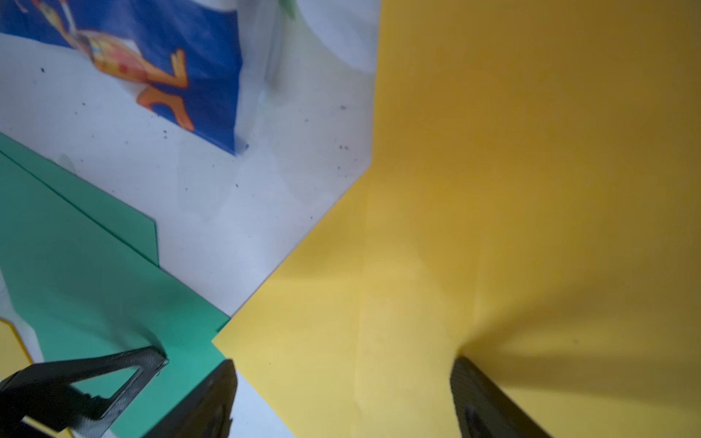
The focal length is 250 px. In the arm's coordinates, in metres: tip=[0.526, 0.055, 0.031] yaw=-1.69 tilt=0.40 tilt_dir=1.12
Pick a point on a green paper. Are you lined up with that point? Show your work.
Green paper: at (113, 215)
Going straight down, the gripper lands at: (365, 325)
Offset right in the image ≈ -0.174 m
Offset up in the image ≈ 0.034 m
Image right, in the arm's axes = (cos(yaw), sin(yaw)) = (cos(-1.69), sin(-1.69)) = (-0.119, -0.993)
Image up, in the arm's axes = (-sin(yaw), cos(yaw)) = (0.993, -0.119)
Move = offset right × image right + offset up × image up = -0.174 × (-0.119, -0.993) + 0.034 × (0.993, -0.119) = (0.054, 0.169) m
Target = tip + move = (0.526, 0.055) + (0.054, 0.169) = (0.580, 0.224) m
Distance to move = √(0.054² + 0.169²) = 0.177 m
Lined up (within 0.02 m)? 0.177 ≥ 0.02, so no
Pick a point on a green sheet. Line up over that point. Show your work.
Green sheet: at (98, 302)
Going straight down, the gripper lands at: (365, 325)
Offset right in the image ≈ -0.233 m
Offset up in the image ≈ -0.045 m (as if seen from straight overhead; perspective puts the point's pixel above the landing spot)
Image right, in the arm's axes = (cos(yaw), sin(yaw)) = (cos(-1.69), sin(-1.69)) = (-0.119, -0.993)
Image up, in the arm's axes = (-sin(yaw), cos(yaw)) = (0.993, -0.119)
Move = offset right × image right + offset up × image up = -0.233 × (-0.119, -0.993) + (-0.045) × (0.993, -0.119) = (-0.017, 0.237) m
Target = tip + move = (0.526, 0.055) + (-0.017, 0.237) = (0.509, 0.292) m
Distance to move = √((-0.017)² + 0.237²) = 0.238 m
Lined up already (within 0.02 m)? 0.238 ≥ 0.02, so no
